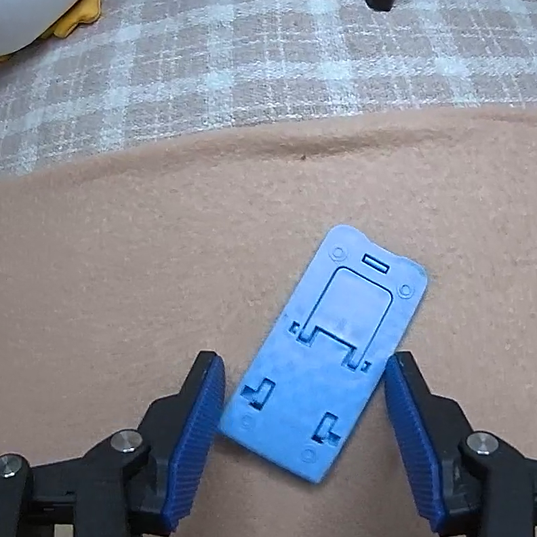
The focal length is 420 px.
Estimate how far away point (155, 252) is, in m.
0.14
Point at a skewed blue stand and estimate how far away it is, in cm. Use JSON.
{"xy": [325, 354], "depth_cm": 12.5}
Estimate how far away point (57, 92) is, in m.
0.17
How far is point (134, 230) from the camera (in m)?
0.14
